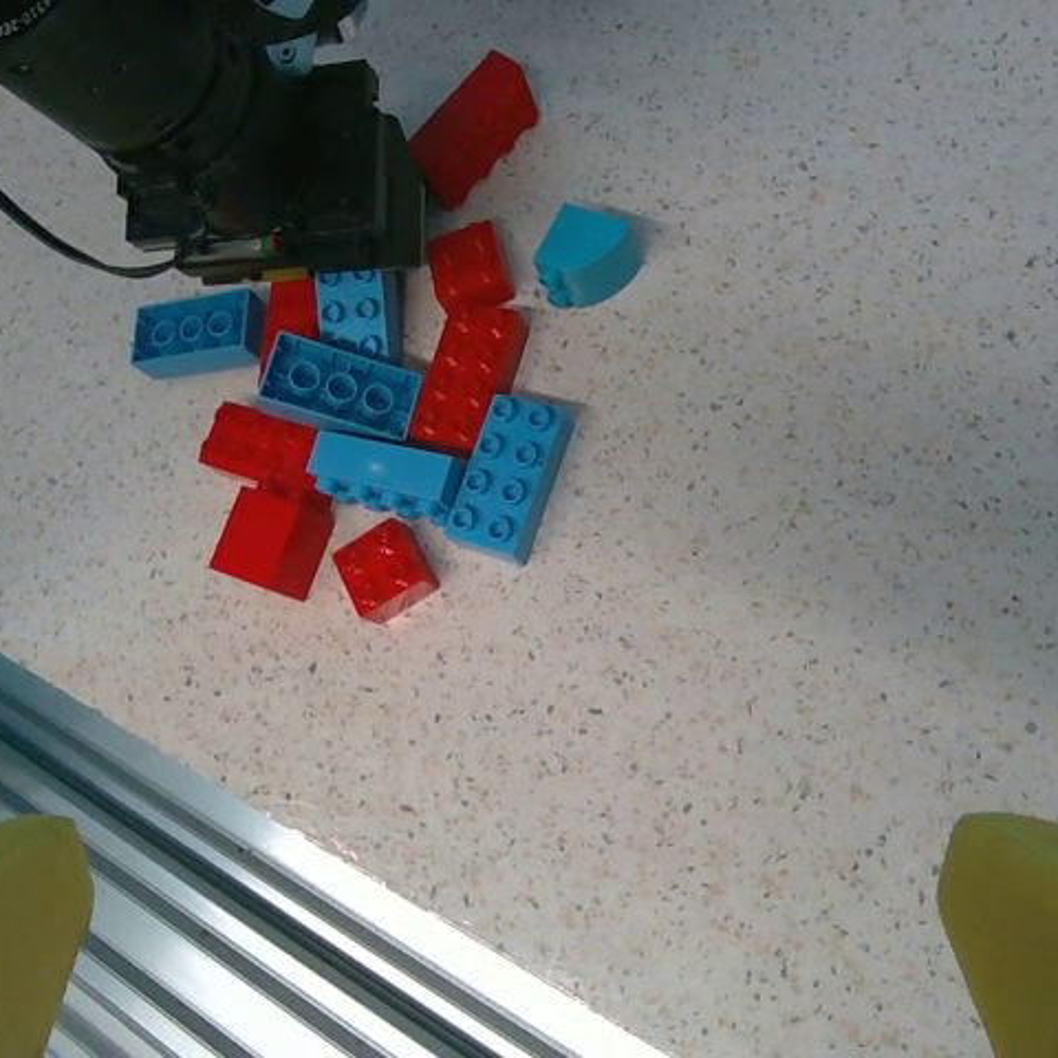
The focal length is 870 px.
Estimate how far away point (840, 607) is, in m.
0.32
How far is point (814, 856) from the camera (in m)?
0.30
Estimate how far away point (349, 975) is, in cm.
33.8
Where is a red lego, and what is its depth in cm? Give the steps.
Location: (474, 131)
Edge pixels: (444, 101), (503, 155)
Span in the image = √((503 - 444)² + (155 - 101)²) = 80 px
True span ≈ 3.5 cm
Distance from the camera = focal length · true span / span in the image = 870 · 3.5 / 80 = 38.1 cm
